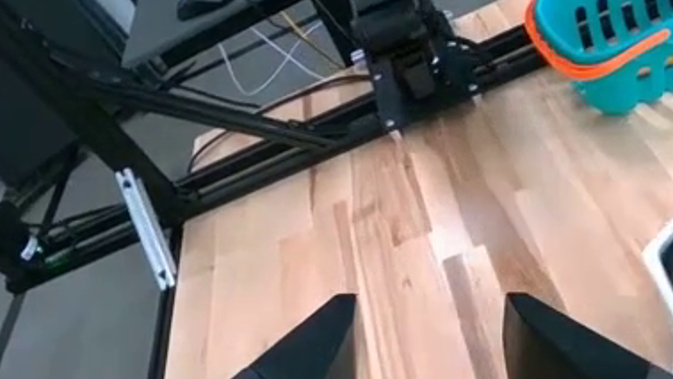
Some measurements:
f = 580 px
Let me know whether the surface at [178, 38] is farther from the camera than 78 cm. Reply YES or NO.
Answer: YES
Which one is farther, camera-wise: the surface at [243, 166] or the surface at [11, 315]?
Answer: The surface at [11, 315]
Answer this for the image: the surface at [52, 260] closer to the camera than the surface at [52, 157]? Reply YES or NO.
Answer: YES
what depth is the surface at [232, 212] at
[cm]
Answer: 76.2 cm
